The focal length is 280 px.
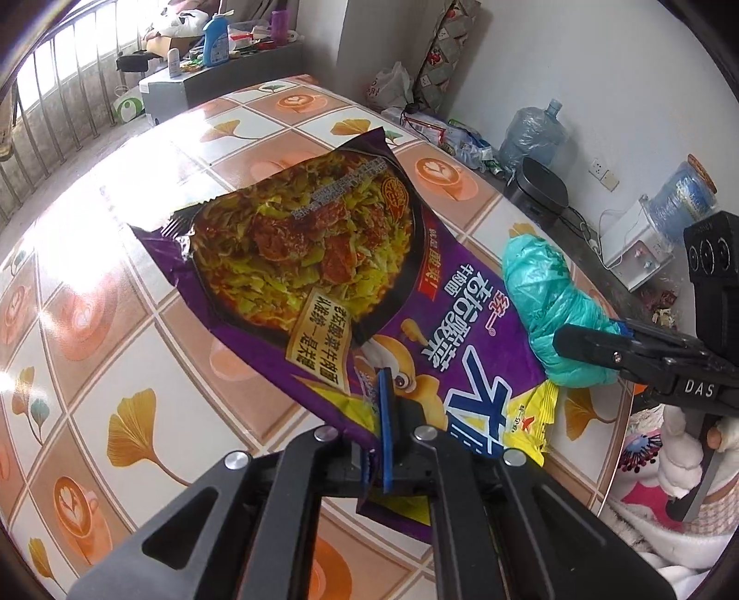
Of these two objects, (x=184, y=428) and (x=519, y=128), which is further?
(x=519, y=128)

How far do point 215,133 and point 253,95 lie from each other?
4.21 inches

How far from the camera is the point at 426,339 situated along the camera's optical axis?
0.478ft

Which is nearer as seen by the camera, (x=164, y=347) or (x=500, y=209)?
(x=164, y=347)

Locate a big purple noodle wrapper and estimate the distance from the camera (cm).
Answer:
(324, 277), 12.5 cm

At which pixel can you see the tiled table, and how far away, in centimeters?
(139, 323), 12.6 centimeters

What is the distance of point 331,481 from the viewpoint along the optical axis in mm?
66

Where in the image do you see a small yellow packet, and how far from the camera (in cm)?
[531,420], 13.3 cm

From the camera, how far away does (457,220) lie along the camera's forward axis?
0.204m

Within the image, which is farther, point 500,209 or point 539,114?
point 539,114

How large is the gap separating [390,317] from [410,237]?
0.173 ft

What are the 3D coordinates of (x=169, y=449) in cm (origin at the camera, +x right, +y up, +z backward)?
(-9.9, -6.8, -10.2)

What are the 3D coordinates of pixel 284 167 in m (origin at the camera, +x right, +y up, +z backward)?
(-0.068, 0.115, -0.200)

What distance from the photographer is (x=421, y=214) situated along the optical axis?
17.3 cm

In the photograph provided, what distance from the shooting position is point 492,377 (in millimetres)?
144

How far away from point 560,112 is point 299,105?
1353 mm

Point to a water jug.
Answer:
(531,136)

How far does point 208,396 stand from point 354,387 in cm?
7.7

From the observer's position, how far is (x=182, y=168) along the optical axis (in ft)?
0.610

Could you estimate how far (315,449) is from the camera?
0.230ft

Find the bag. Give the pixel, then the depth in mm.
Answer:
(550, 300), 132 mm

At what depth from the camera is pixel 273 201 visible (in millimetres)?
112

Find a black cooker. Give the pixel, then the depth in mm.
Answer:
(541, 192), 805 mm
